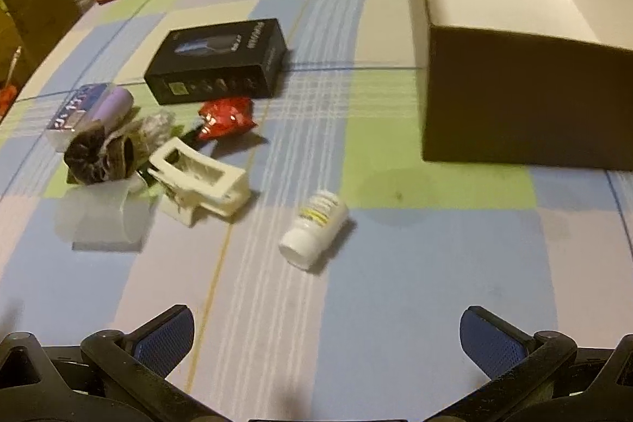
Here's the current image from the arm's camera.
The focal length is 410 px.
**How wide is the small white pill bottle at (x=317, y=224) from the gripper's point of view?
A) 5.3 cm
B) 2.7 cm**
B

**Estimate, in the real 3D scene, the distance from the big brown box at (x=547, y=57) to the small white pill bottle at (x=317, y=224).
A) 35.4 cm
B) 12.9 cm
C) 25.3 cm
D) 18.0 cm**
D

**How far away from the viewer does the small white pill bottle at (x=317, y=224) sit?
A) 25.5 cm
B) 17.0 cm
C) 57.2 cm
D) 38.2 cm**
A

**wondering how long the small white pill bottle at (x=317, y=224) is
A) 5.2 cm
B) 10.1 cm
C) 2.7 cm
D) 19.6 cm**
A

